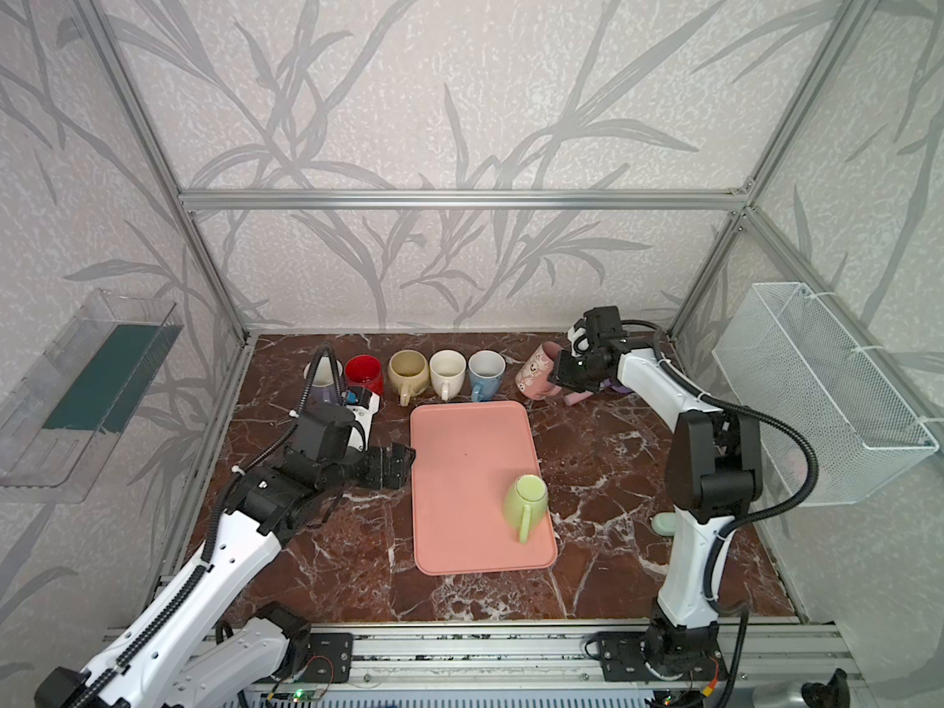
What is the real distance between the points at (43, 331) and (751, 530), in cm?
126.8
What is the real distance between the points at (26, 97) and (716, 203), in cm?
120.6
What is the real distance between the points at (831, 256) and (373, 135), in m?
0.857
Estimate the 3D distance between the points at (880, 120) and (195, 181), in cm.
121.3
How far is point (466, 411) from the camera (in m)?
1.059
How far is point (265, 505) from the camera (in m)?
0.498
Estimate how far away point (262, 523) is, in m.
0.484
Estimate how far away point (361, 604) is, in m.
0.810
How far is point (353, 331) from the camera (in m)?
1.259
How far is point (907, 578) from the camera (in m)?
0.667
